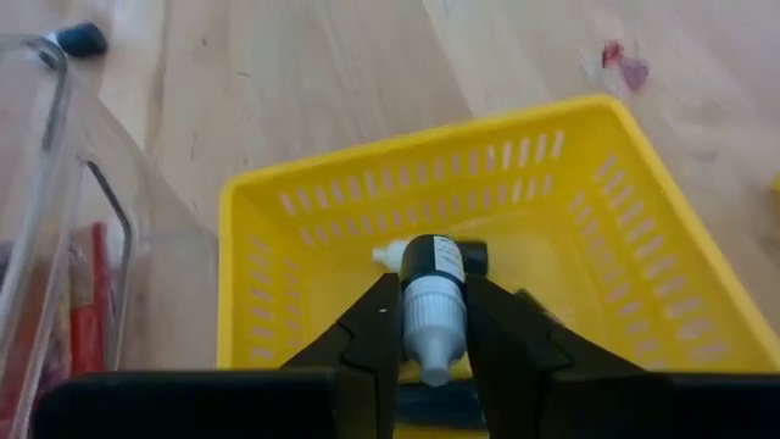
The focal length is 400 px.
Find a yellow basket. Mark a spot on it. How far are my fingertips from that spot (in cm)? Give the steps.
Where the fingertips would meet: pixel (430, 289), depth ≈ 10.9 cm
Yellow basket: pixel (542, 181), depth ≈ 17.7 cm
Ahead = object depth - fingertip depth = 17.7 - 10.9 = 6.8 cm
Right of the fingertips ≈ 5.7 cm
Down from the fingertips ≈ -3.7 cm
Distance = √(ahead² + right² + down²) = √(6.8² + 5.7² + (-3.7)²) = 9.6 cm
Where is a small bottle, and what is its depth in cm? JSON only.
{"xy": [432, 273], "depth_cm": 10.4}
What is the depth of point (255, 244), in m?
0.153
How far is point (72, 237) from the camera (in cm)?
18.4
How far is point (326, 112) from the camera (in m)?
0.238
